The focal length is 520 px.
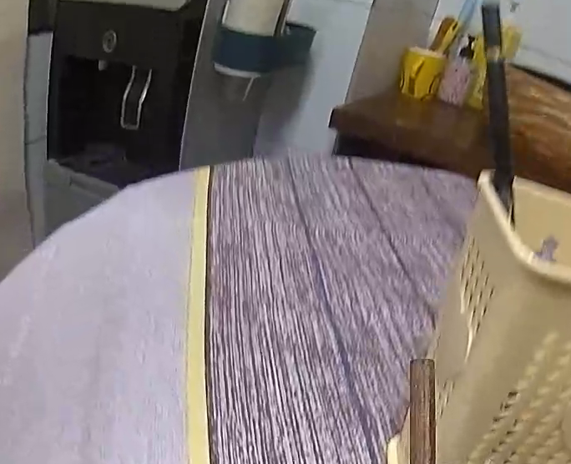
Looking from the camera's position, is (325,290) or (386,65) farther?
(386,65)

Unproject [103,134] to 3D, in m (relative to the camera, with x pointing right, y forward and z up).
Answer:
(-0.326, 0.860, 0.181)

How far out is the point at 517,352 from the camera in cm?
14.2

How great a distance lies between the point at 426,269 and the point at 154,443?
0.880 ft

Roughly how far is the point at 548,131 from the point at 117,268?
670 mm

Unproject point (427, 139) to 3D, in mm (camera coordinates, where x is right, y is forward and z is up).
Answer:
(219, 793, 153)

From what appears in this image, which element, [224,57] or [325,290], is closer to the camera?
[325,290]

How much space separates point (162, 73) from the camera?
735 mm

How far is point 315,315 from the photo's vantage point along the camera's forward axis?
0.34 metres

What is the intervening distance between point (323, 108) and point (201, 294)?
0.66 m

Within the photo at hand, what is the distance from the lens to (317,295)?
1.195ft

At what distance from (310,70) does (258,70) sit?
0.637ft

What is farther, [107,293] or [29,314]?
[107,293]

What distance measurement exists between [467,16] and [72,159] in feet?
2.93

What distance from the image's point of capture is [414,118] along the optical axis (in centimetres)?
88.0

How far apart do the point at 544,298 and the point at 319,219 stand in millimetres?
335

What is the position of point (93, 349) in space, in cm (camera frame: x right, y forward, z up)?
(-11.7, 28.6, -6.2)

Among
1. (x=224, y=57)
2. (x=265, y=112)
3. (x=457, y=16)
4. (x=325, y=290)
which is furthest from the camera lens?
(x=457, y=16)

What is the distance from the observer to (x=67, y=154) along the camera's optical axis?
0.91 metres

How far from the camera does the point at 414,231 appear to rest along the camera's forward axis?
47.6 centimetres

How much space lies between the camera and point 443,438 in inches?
6.83

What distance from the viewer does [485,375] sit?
15.1 centimetres

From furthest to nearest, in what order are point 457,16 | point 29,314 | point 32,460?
point 457,16 > point 29,314 > point 32,460
